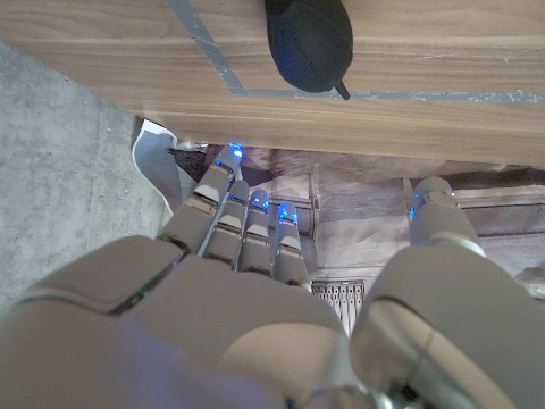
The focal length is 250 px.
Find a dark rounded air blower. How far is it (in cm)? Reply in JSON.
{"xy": [309, 26], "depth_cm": 14.1}
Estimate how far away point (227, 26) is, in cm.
20.2
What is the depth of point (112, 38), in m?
0.23
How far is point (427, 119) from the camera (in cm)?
33.1
